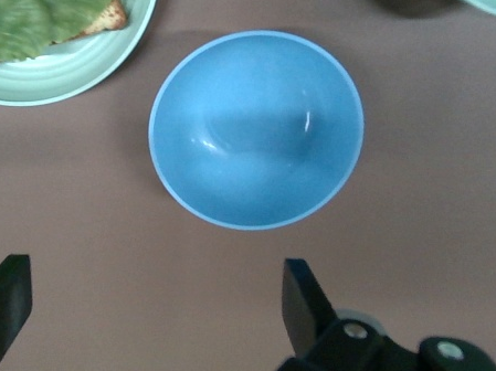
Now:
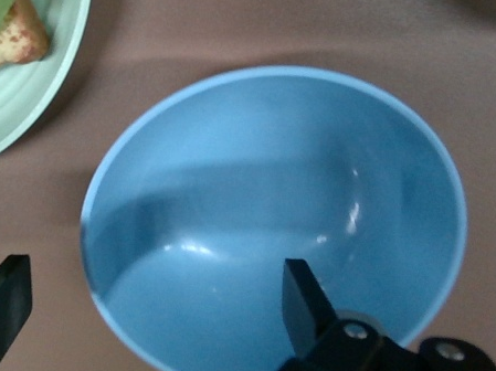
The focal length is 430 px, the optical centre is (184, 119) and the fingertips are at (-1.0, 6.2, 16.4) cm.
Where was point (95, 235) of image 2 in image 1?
[156, 131]
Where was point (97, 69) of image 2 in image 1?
[153, 36]
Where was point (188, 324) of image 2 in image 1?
[205, 189]
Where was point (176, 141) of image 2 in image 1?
[201, 80]
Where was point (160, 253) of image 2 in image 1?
[190, 147]
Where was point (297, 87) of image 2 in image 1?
[277, 45]
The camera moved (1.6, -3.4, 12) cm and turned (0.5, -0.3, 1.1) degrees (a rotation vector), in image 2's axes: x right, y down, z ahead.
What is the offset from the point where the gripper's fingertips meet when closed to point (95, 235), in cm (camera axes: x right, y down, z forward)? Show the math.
Match in image 1: (156, 131)
Lens distortion: small
With the camera's turn undone = (156, 131) rotated by (-0.5, 0.3, -1.1) degrees = (159, 135)
Shift in y = 135 - 235 = -100 px
Pixels from centre = 135 - 119 = 16 px
Depth = (focal length * move down - pixels from centre * move ahead) / shift = (430 * (-3.4) - 16 * 12) / (-100) = (-1462 - 192) / (-100) = -1654 / (-100) = 16.5 cm
Right of the camera = (x - centre x) * depth / focal length = (95 - 184) * 16.5 / 430 = -3.4 cm
Down from the camera = (y - centre y) * depth / focal length = (235 - 119) * 16.5 / 430 = 4.5 cm
Offset = (right, down, depth) - fingertips = (-3.4, 4.5, 16.5) - (-1.0, 6.2, 16.4) = (-2.4, -1.7, 0.1) cm
Is that point where the fingertips would close? maybe
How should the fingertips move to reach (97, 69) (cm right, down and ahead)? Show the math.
Match in image 1: (153, 36)
Lens distortion: small
With the camera's turn undone = (153, 36) rotated by (-0.5, 0.3, -1.1) degrees = (154, 41)
Shift in x = 154 - 97 = 57 px
Pixels from centre = 154 - 184 = -30 px
Depth = (focal length * move right - pixels from centre * move ahead) / shift = (430 * 1.6 - (-30) * 12) / 57 = (688 - (-360)) / 57 = 1048 / 57 = 18.4 cm
Right of the camera = (x - centre x) * depth / focal length = (97 - 184) * 18.4 / 430 = -3.7 cm
Down from the camera = (y - centre y) * depth / focal length = (69 - 119) * 18.4 / 430 = -2.1 cm
Offset = (right, down, depth) - fingertips = (-3.7, -2.1, 18.4) - (-1.0, 6.2, 16.4) = (-2.7, -8.3, 2.0) cm
Is that point where the fingertips would close? no
